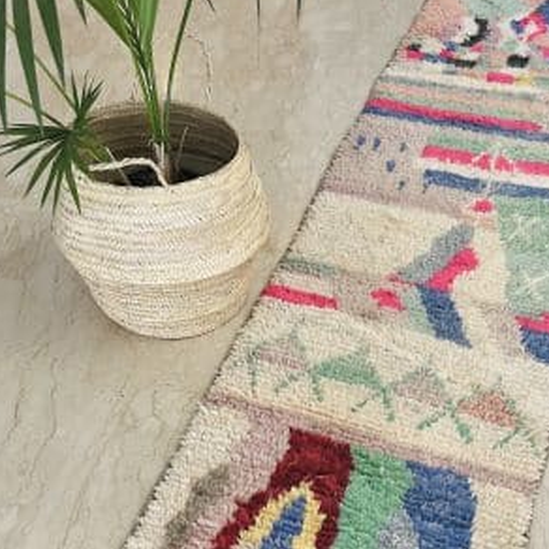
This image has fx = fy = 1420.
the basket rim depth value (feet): 7.8
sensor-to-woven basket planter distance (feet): 7.8
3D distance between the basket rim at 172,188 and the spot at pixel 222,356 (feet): 1.4
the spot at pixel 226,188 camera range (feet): 7.9
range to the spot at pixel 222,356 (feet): 8.8
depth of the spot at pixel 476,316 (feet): 9.0
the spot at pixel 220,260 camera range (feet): 8.1
